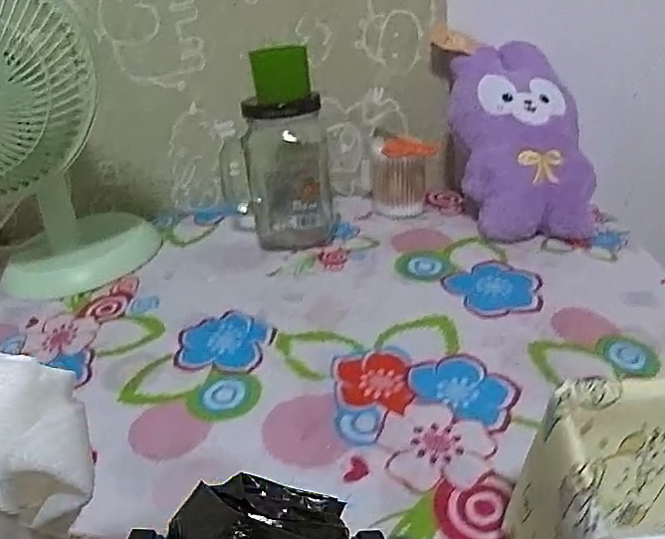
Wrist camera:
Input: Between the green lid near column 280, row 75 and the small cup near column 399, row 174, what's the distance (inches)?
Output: 6.4 in
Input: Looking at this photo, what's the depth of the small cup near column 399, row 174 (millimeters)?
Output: 616 mm
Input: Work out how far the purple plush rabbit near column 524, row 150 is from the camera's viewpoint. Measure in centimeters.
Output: 55.9 cm
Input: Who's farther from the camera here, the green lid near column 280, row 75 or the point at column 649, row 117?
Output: the point at column 649, row 117
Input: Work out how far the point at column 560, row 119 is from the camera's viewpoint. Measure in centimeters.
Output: 57.2 cm
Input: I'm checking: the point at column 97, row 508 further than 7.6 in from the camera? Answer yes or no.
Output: yes
